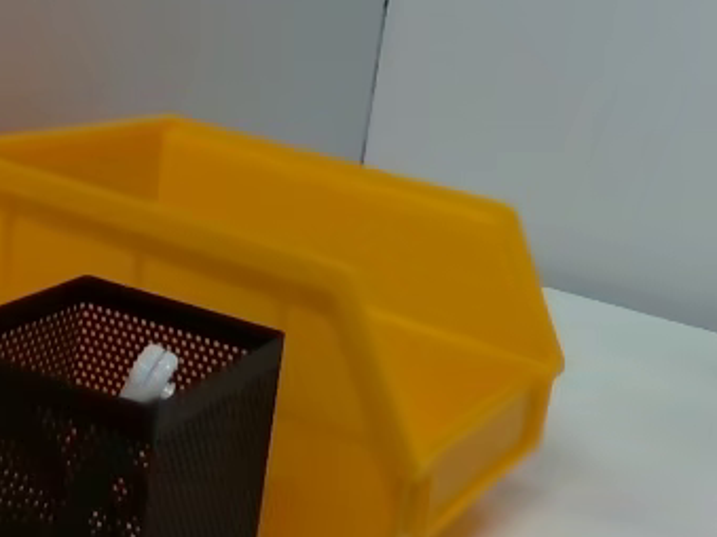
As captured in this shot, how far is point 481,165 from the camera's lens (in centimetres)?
87.2

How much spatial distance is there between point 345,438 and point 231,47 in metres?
0.325

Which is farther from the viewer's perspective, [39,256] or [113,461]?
[39,256]

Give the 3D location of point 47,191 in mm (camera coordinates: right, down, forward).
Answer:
(-112, -28, 471)

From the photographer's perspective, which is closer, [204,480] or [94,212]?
[204,480]

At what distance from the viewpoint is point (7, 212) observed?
0.488 meters

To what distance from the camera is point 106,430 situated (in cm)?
32.7

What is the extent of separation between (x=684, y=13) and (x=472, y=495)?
437mm

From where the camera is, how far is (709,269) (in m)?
0.830

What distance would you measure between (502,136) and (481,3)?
0.090m

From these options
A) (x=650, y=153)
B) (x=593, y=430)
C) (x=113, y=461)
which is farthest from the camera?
(x=650, y=153)

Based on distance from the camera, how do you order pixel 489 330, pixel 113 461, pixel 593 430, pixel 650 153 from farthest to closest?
pixel 650 153 → pixel 593 430 → pixel 489 330 → pixel 113 461

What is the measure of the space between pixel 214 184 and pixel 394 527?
211 millimetres

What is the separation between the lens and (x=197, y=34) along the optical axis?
0.669 metres

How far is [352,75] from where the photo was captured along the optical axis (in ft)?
2.799

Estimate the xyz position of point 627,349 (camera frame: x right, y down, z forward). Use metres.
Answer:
(0.158, 0.048, 0.754)

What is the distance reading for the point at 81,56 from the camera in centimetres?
58.6

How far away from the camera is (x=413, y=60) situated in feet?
2.862

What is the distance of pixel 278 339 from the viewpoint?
1.234 ft

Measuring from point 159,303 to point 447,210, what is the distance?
17.4 cm

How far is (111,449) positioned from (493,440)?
200 millimetres

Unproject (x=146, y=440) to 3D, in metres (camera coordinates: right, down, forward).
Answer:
(-0.052, 0.042, 0.323)

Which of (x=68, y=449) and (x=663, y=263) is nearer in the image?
(x=68, y=449)
